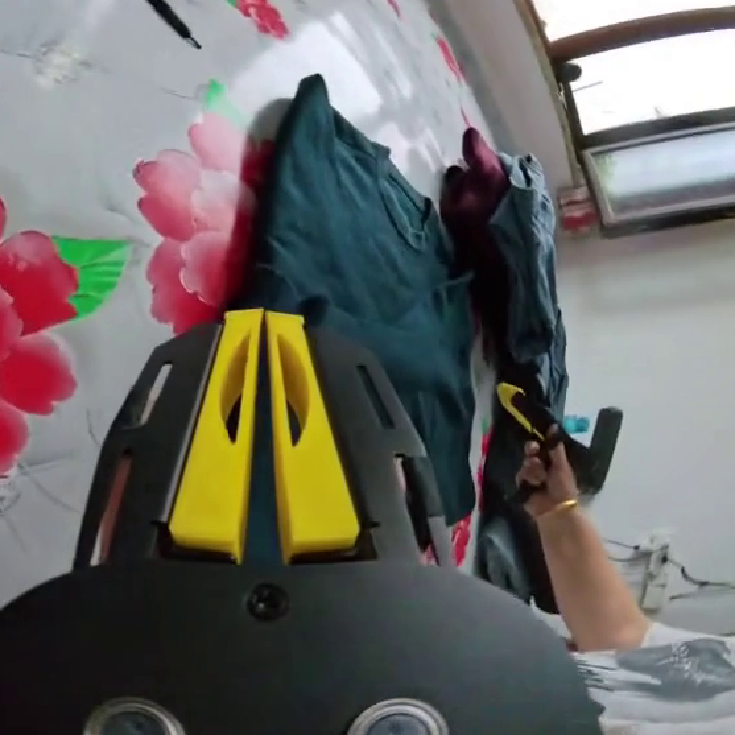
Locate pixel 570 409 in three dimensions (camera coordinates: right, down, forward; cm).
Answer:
(104.3, 23.5, 179.6)

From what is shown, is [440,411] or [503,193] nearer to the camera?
[440,411]

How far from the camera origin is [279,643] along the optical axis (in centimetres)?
4.6

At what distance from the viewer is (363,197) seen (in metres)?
0.396

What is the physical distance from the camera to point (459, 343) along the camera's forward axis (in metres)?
0.593

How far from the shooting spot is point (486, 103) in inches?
58.44

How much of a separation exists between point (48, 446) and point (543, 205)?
2.721 feet

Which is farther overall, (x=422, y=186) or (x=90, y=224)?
(x=422, y=186)

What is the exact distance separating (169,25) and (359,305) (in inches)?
11.94

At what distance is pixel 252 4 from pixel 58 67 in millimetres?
265

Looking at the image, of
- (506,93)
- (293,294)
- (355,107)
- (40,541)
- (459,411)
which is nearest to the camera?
(40,541)

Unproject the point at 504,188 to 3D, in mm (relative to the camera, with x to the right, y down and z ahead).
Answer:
(276, -325, 641)

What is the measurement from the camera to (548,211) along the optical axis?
0.702 meters

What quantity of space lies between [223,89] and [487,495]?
2.917ft

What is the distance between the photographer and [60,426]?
0.140m

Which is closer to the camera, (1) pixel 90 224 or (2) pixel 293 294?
(1) pixel 90 224

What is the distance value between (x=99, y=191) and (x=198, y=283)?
8.5 centimetres

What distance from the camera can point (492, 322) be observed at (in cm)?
83.4

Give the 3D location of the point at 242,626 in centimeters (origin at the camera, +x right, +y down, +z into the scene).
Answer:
(-1.6, 3.9, 4.6)

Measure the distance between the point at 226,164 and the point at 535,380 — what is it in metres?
0.859

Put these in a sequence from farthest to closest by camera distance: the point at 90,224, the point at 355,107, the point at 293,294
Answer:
the point at 355,107
the point at 293,294
the point at 90,224

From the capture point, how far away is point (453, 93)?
0.979 metres

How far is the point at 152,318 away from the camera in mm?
186
